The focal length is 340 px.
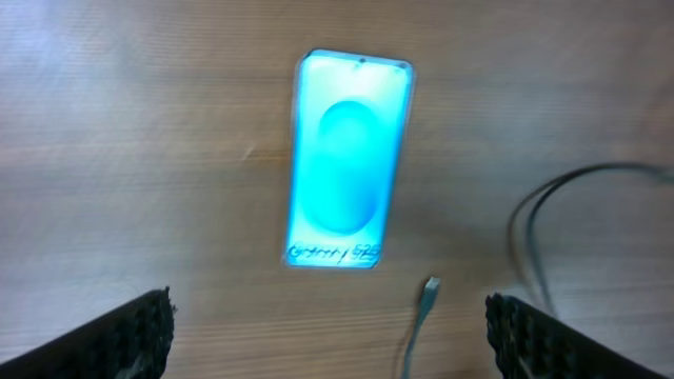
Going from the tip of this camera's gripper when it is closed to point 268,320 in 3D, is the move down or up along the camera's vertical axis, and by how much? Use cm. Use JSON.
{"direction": "down", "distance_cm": 6.8}

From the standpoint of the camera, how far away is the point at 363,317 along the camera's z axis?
27.9 centimetres

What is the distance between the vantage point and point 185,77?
20.5 centimetres

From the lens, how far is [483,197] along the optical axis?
0.859ft

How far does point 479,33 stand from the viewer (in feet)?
0.733

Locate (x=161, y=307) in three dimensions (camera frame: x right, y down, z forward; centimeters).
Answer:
(-4.7, 3.1, 9.0)

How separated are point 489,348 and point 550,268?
9.2 cm

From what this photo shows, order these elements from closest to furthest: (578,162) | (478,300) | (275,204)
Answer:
(275,204) → (578,162) → (478,300)

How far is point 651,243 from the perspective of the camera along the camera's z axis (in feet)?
0.996

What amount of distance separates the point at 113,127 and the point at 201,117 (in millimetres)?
53

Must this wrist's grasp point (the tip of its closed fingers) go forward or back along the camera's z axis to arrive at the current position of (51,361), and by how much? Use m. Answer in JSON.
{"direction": "back", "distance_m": 0.037}

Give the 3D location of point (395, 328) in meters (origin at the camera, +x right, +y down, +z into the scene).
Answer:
(0.049, 0.117, 0.288)

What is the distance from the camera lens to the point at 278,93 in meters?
0.216

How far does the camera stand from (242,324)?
0.867 feet

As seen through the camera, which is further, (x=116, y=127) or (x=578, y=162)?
(x=578, y=162)

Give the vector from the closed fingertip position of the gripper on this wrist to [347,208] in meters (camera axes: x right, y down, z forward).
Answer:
(0.008, -0.021, 0.144)

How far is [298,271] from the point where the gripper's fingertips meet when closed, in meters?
0.166

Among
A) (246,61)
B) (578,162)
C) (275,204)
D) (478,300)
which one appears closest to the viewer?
(246,61)

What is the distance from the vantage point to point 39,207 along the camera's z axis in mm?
215

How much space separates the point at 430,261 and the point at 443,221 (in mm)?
35

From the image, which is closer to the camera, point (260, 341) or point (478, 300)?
point (260, 341)

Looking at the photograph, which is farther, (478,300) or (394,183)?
(478,300)

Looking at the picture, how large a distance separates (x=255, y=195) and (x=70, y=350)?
0.174 m

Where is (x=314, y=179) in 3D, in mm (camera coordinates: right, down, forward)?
(-15, -8, 230)

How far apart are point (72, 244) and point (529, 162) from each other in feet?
1.082

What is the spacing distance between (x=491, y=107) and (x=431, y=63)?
5.6 centimetres

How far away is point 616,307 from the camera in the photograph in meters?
0.323
